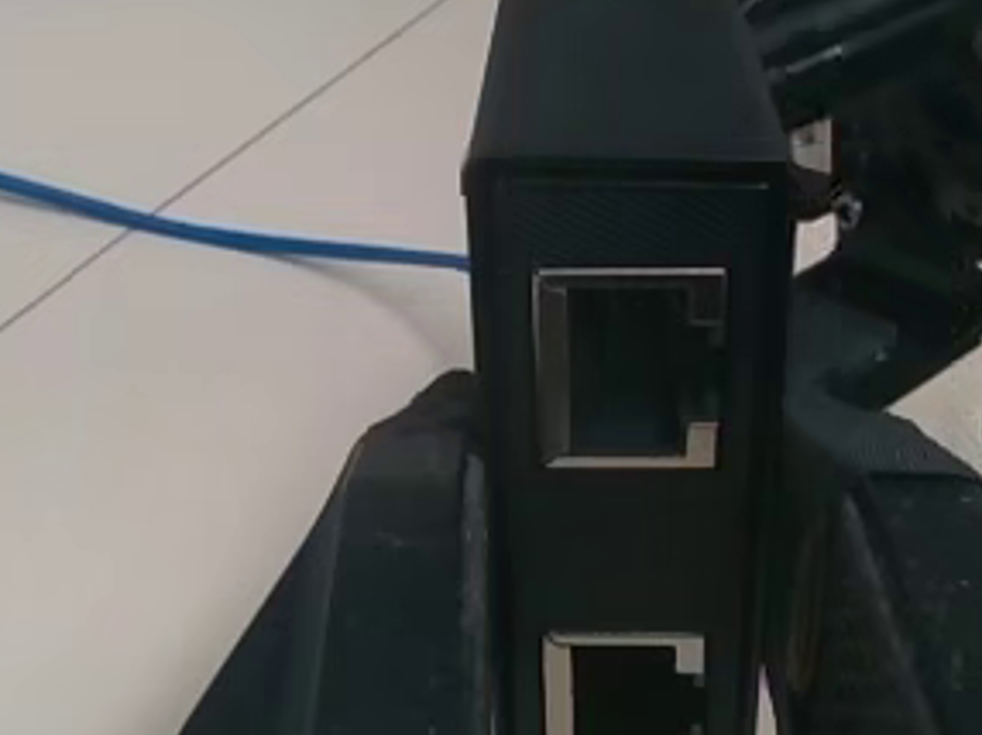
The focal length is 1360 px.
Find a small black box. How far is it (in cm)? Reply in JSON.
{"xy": [630, 170], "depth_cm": 7.9}
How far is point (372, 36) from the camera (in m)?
0.583
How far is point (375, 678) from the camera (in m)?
0.064
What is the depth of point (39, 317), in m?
0.363
